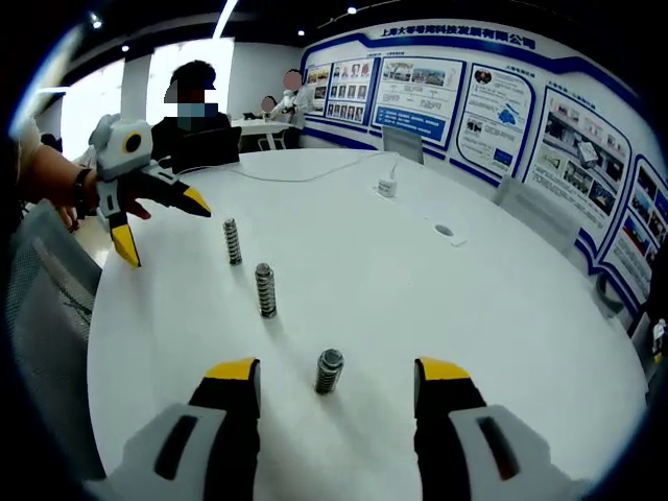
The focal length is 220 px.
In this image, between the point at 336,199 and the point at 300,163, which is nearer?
the point at 336,199

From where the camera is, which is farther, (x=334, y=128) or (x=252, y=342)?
(x=334, y=128)

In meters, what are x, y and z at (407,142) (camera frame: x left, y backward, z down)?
(-0.540, -1.485, -0.901)

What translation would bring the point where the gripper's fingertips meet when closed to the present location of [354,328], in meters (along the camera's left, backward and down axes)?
(-0.012, -0.078, 0.005)

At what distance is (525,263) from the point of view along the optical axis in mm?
379

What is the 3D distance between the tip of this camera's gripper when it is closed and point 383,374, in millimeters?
66

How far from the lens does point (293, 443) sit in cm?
11.1

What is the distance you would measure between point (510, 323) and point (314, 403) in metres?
0.275

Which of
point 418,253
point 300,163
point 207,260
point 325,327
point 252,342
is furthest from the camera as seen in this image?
point 300,163

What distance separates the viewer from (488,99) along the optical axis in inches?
48.08

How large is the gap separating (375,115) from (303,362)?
2984 millimetres

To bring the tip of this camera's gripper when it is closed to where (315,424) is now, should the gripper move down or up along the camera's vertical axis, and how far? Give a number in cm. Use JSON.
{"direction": "down", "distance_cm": 5.9}

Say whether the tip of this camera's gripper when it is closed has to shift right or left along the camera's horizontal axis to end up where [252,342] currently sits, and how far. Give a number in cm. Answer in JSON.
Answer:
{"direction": "left", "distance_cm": 7.9}

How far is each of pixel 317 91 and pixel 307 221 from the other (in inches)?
158.15

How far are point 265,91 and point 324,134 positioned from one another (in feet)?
5.162

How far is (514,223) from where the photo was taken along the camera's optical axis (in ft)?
1.973

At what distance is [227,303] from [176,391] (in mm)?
106

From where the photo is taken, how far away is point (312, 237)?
316 millimetres

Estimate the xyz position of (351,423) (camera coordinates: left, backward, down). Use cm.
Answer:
(-1.0, -13.0, 12.3)

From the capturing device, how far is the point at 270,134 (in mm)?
1877

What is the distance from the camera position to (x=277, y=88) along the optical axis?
320.0 centimetres

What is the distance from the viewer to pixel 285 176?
20.23 inches

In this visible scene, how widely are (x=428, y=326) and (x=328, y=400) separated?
0.132m

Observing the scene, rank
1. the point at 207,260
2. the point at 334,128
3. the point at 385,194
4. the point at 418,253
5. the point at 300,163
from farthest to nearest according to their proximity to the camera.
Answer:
the point at 334,128 → the point at 300,163 → the point at 385,194 → the point at 418,253 → the point at 207,260

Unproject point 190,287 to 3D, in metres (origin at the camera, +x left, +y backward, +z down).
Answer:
(0.165, -0.205, 0.033)

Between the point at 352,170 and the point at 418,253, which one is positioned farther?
the point at 352,170

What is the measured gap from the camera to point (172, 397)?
0.111m
